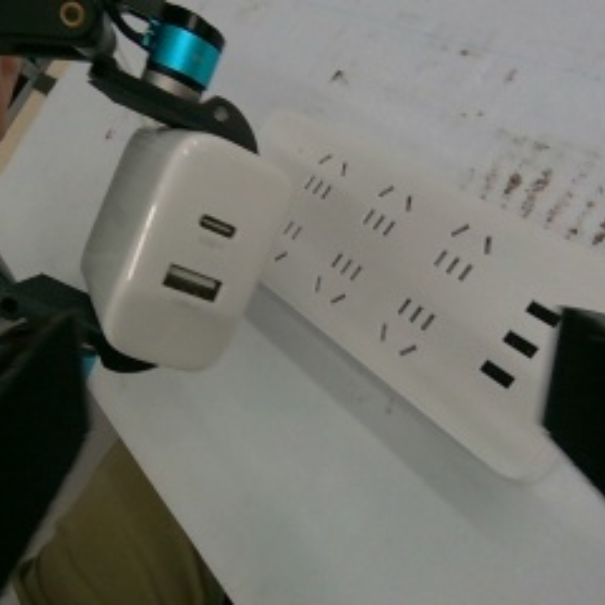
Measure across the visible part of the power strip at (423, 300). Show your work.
Physical size ≈ 8.4 cm
Edges: (385, 379), (472, 201)
Size in pixels = √((472 − 385)² + (379 − 201)²) = 198 px
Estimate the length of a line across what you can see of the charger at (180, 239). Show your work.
Physical size ≈ 4.6 cm
Edges: (131, 356), (223, 140)
Size in pixels = √((223 − 131)² + (356 − 140)²) = 235 px
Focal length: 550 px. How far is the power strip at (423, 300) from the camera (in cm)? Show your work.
Distance from the camera = focal length × physical size / size in pixels = 550 × 8.4 / 198 = 23.3 cm
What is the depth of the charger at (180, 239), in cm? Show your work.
Distance from the camera = focal length × physical size / size in pixels = 550 × 4.6 / 235 = 10.8 cm
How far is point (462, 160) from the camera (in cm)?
27.1
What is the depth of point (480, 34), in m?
0.288
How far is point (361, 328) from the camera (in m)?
0.241
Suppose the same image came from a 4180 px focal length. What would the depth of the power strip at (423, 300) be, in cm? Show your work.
Distance from the camera = focal length × physical size / size in pixels = 4180 × 8.4 / 198 = 177.3 cm
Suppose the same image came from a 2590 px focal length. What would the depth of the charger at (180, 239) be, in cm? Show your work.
Distance from the camera = focal length × physical size / size in pixels = 2590 × 4.6 / 235 = 50.7 cm
